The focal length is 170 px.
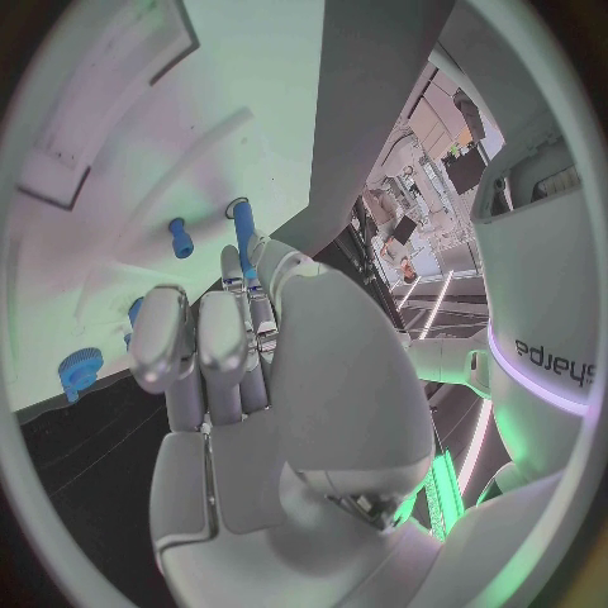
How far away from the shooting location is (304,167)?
0.16m

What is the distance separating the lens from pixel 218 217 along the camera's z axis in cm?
12.7

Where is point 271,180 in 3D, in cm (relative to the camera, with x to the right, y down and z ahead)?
(-2.4, -8.9, 13.9)

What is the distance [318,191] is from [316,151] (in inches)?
3.28

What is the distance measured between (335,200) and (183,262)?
27.0 cm

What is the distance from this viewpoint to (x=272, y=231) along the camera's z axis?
23.2 centimetres

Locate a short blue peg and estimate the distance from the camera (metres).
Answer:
(181, 236), 0.093 metres

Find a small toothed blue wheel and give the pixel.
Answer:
(77, 370)

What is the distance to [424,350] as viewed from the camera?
1.223ft

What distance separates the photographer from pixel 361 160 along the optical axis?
216mm

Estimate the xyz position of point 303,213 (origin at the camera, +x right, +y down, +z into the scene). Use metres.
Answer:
(0.008, -0.113, 0.254)

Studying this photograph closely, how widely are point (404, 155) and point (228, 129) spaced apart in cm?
259.3

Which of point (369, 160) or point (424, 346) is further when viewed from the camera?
point (424, 346)

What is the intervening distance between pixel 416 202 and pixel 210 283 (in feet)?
11.77

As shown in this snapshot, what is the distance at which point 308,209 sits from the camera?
25.4 cm

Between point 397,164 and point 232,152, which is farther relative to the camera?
point 397,164

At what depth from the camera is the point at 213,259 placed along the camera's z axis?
17.8 centimetres

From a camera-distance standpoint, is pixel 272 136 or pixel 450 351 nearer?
pixel 272 136

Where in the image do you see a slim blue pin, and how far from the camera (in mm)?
(243, 242), 125 mm

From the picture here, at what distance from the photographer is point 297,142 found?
4.64 inches
